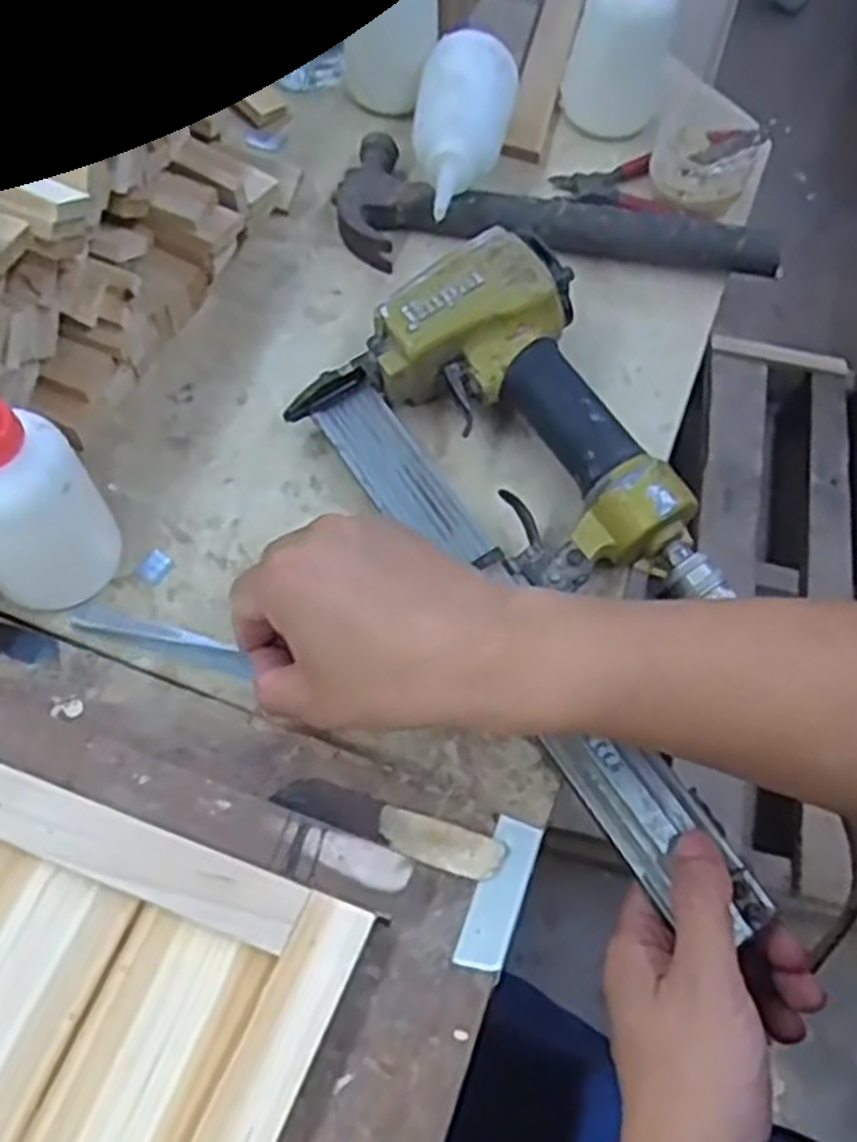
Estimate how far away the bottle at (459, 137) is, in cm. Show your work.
Opposite edges: (480, 30), (438, 222)
True size parallel to the image plane: about 12.1 cm
Size in the image = sqrt((480 - 438)^2 + (222 - 30)^2) = 197 px
Focal length: about 910 px
Depth = focal length * true size / size in the image = 910 * 12.1 / 197 = 55.9 cm
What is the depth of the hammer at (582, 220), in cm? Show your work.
Opposite edges: (351, 169), (776, 276)
True size parallel to the image plane: about 27.6 cm
Size in the image = sqrt((776 - 351)^2 + (276 - 169)^2) = 438 px
Depth = focal length * true size / size in the image = 910 * 27.6 / 438 = 57.3 cm
